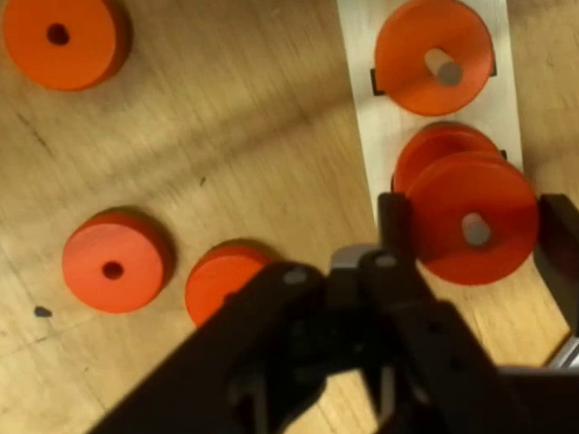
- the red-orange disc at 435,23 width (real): 4 cm.
